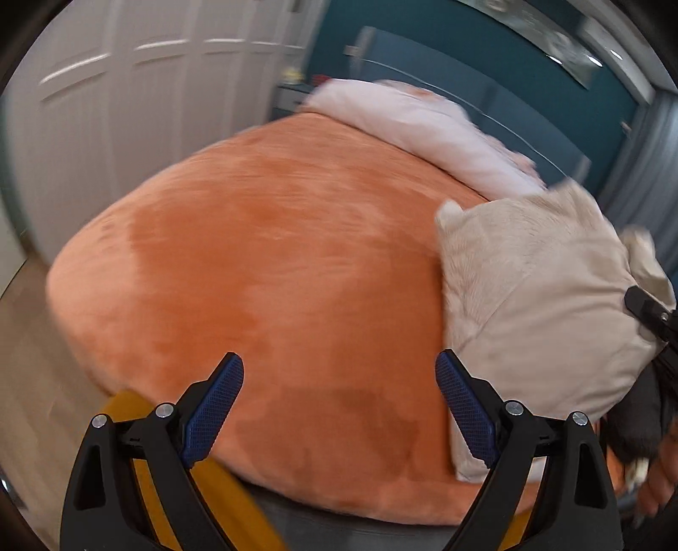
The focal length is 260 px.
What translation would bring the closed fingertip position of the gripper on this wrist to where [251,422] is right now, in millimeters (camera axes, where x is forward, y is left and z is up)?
(87, 87, -101)

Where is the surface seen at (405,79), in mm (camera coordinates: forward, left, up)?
(1331, -435, 1388)

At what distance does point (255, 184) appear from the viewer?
0.463m

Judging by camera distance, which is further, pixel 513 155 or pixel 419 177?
pixel 513 155

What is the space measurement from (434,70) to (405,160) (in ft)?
3.771

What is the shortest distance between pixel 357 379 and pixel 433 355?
0.126 meters

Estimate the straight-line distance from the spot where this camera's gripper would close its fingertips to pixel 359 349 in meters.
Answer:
0.187

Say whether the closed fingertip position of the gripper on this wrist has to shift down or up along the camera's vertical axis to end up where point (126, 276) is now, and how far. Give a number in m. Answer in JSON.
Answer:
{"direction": "up", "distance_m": 0.044}

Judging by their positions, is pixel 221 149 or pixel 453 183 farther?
pixel 453 183

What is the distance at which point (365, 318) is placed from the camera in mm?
346

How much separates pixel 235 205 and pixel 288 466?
1.285ft

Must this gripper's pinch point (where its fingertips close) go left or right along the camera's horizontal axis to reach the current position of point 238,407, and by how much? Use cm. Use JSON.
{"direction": "left", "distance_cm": 10.1}

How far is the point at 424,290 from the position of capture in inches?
16.82

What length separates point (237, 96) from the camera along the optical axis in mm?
1200

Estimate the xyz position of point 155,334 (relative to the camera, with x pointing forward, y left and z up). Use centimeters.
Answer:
(23.5, 20.9, -5.7)

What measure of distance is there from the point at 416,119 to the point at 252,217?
0.840m

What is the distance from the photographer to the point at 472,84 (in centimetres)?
124.9

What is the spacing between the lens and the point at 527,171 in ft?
4.095

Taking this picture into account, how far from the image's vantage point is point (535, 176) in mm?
1301

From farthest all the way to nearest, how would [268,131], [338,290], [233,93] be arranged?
[233,93], [268,131], [338,290]

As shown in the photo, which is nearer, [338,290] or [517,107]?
[338,290]

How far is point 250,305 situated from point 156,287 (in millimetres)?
129

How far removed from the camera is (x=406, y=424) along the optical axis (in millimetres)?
263

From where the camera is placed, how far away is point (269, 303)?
310 mm

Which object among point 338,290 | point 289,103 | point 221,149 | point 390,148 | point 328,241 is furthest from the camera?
point 289,103

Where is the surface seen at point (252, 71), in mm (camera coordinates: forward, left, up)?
(1156, 558, 1325)

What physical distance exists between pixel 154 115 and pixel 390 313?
1234 mm
